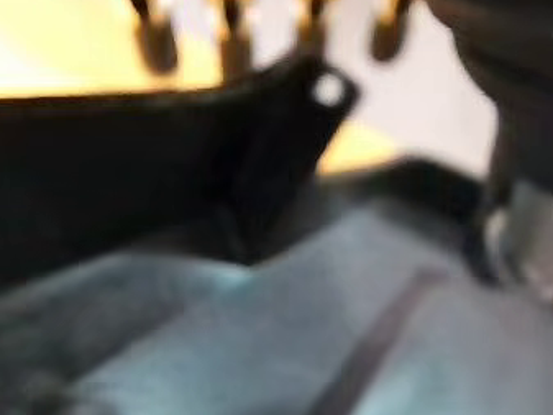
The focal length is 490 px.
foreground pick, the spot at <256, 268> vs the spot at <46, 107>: spot at <46, 107>
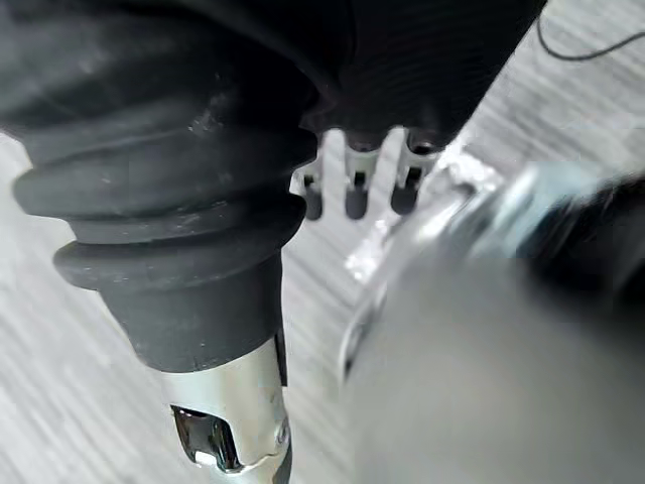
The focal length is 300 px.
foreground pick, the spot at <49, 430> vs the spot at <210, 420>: spot at <210, 420>
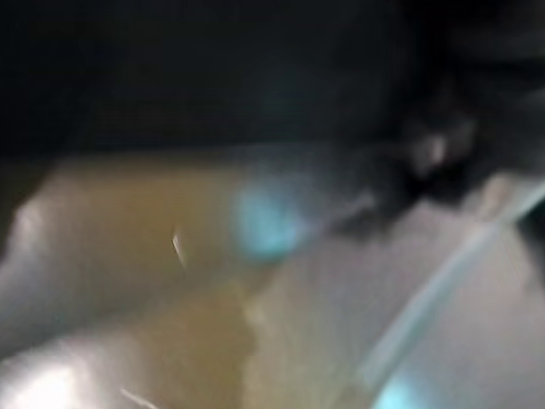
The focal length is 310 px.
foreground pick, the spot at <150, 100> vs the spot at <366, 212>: spot at <150, 100>
